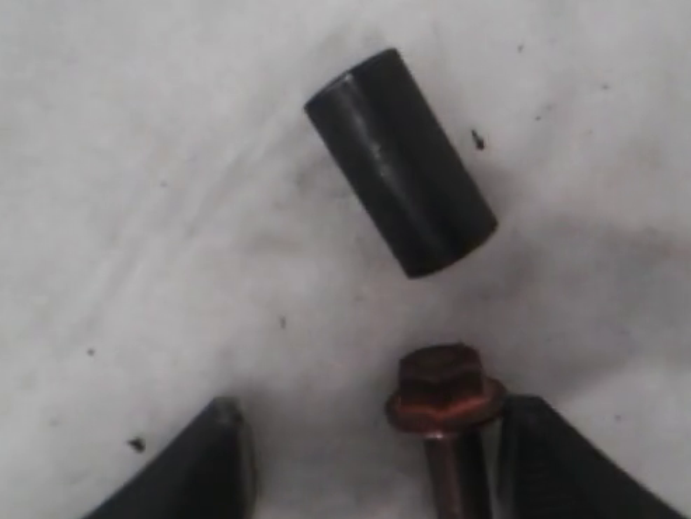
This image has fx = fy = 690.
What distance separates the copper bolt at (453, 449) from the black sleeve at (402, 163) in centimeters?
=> The distance from the copper bolt at (453, 449) to the black sleeve at (402, 163) is 5.0 cm.
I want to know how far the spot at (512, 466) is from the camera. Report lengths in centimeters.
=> The picture puts the spot at (512, 466) at a depth of 10.7 cm.
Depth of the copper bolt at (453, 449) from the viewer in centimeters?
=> Relative to the camera, the copper bolt at (453, 449) sits at a depth of 12.1 cm.
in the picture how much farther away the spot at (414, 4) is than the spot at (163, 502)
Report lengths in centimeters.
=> The spot at (414, 4) is farther from the camera than the spot at (163, 502) by 4.5 cm.
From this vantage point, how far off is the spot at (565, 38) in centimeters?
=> From the lens, the spot at (565, 38) is about 13.2 cm away.
